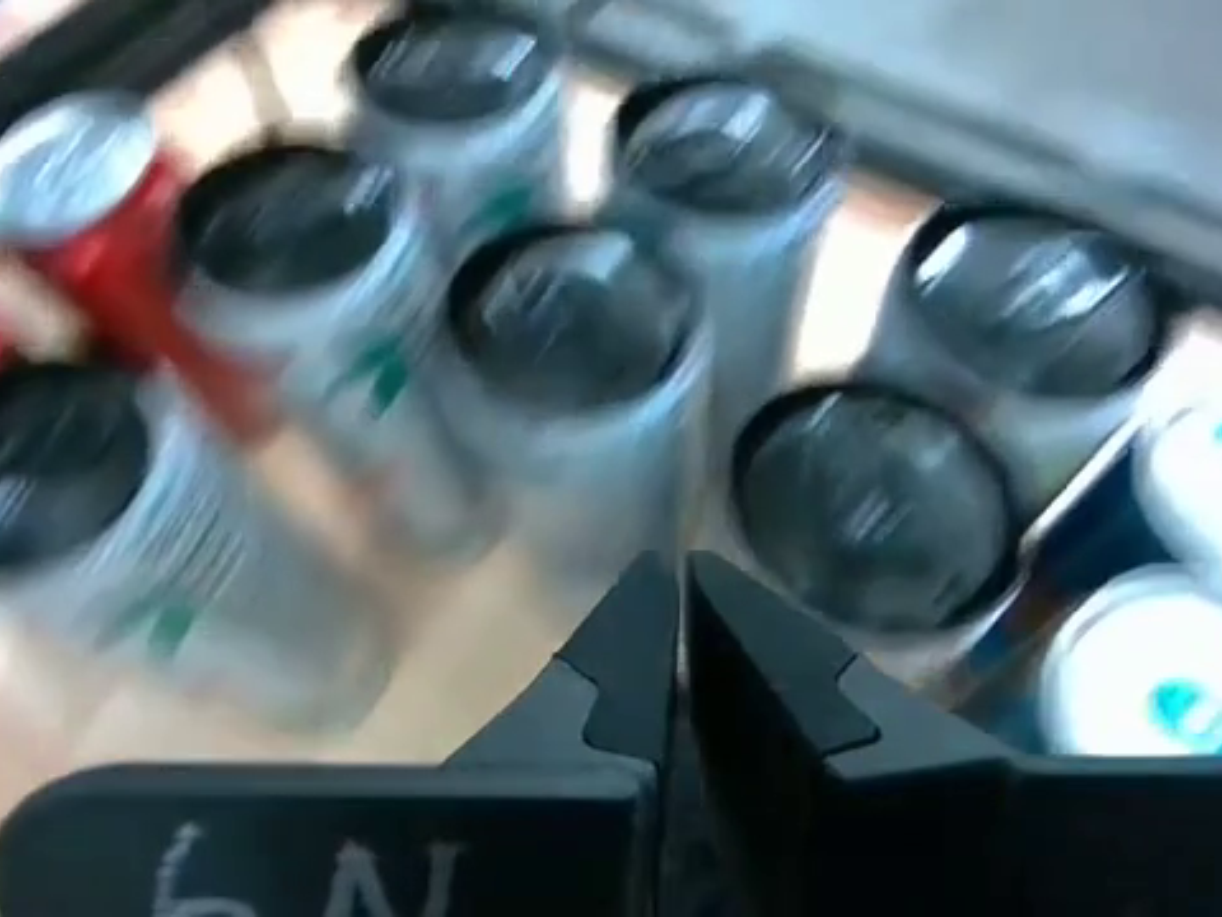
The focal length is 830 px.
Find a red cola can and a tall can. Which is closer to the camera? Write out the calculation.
Red cola can: at (77, 182), depth ≈ 24.3 cm
Tall can: at (77, 500), depth ≈ 15.7 cm
Comparison: 15.7 < 24.3
Closer to the camera: tall can
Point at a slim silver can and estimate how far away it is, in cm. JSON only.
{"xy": [576, 347], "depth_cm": 16.6}
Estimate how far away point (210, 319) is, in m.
0.184
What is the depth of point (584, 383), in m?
0.162
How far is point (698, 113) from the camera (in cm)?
19.4
